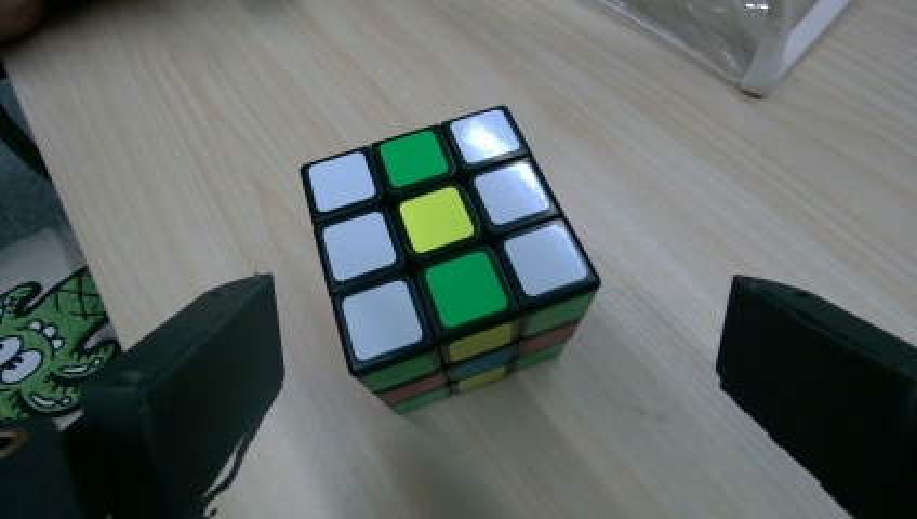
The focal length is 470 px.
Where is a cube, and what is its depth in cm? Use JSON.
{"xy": [450, 254], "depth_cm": 10.6}
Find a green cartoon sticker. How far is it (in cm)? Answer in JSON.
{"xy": [42, 334], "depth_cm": 25.4}
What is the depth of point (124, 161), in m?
0.197
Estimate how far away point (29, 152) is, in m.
0.271
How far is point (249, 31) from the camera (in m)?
0.229
